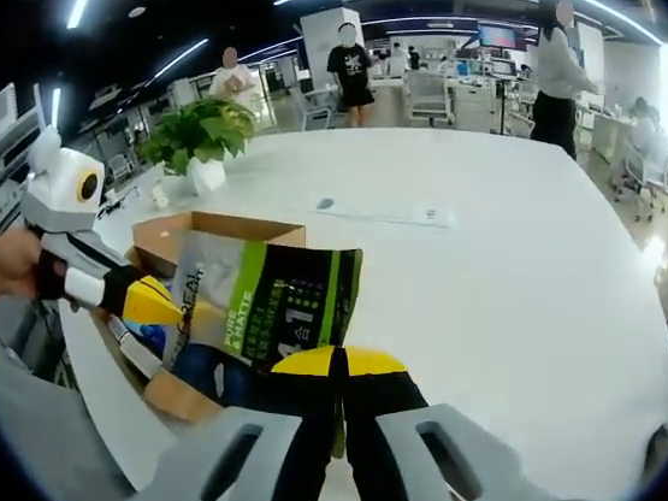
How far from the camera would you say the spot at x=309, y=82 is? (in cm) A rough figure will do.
462 cm
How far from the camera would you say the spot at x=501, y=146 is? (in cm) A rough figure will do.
63 cm
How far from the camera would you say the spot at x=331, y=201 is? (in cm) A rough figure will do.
52 cm
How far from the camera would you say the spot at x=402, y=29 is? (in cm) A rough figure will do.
411 cm
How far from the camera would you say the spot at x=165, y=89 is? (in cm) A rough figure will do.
434 cm
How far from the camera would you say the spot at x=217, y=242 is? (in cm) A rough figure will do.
17 cm
